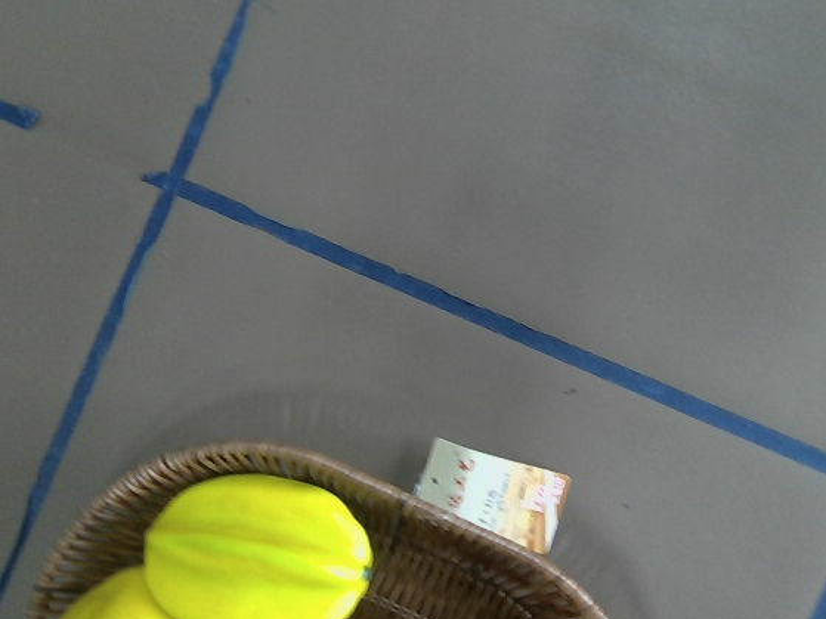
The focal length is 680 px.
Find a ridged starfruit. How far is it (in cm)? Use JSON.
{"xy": [254, 556], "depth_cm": 29.0}
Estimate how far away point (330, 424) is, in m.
0.362
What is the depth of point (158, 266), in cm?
37.3
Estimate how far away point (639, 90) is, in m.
0.349
